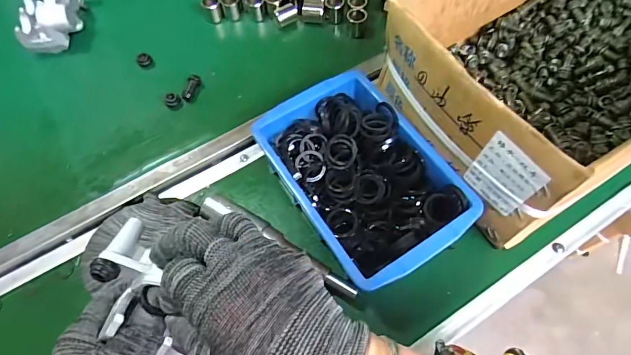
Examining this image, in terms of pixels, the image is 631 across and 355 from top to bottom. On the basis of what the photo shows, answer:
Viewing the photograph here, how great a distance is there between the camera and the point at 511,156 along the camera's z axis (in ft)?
0.99

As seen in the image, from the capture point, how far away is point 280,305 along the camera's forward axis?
0.668ft

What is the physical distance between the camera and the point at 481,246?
39.9 centimetres

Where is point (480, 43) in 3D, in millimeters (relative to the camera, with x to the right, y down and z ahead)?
(201, -164, 484)

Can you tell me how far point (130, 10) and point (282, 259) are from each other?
531 mm

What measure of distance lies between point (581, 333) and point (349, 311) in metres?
1.01

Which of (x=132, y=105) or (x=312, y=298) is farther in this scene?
(x=132, y=105)

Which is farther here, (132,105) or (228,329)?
(132,105)

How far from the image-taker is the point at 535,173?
29.1 cm

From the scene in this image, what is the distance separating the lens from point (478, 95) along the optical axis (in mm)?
300

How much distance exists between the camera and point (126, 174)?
0.44m

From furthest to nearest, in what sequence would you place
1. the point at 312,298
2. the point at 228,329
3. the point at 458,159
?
1. the point at 458,159
2. the point at 312,298
3. the point at 228,329

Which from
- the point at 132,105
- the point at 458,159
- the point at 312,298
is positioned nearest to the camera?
the point at 312,298

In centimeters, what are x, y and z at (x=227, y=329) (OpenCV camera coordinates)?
(-4.2, 7.3, 19.0)

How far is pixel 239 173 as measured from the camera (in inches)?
17.47

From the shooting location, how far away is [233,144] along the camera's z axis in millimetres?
448

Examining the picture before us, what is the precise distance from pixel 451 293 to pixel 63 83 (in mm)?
510

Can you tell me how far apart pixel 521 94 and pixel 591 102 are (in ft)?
0.23

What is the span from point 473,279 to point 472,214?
7.5cm

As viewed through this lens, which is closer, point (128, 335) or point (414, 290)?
point (128, 335)

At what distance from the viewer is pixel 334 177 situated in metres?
0.40

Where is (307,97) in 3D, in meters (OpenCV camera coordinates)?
(-0.009, -0.084, 0.419)

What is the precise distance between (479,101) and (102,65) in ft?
1.50
